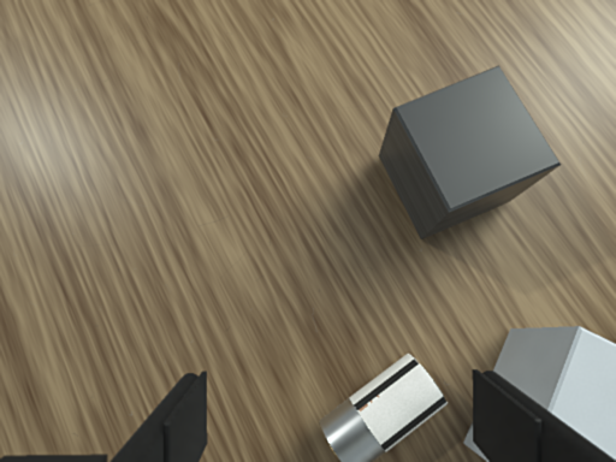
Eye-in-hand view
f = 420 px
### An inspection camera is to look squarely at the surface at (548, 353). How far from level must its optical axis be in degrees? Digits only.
0

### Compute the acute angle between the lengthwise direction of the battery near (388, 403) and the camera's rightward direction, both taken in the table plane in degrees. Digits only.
35

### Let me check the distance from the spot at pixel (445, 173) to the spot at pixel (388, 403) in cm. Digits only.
9.7

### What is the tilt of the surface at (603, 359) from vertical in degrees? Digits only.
90

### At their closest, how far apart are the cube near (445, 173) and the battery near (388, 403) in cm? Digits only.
5.7

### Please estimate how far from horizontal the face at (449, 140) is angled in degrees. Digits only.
0

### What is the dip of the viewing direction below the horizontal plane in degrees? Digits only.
76

